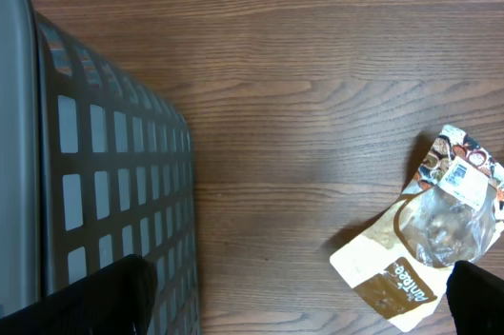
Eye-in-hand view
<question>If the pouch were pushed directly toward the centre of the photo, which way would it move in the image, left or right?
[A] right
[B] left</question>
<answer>[B]</answer>
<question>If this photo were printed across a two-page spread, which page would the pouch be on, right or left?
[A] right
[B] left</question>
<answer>[A]</answer>
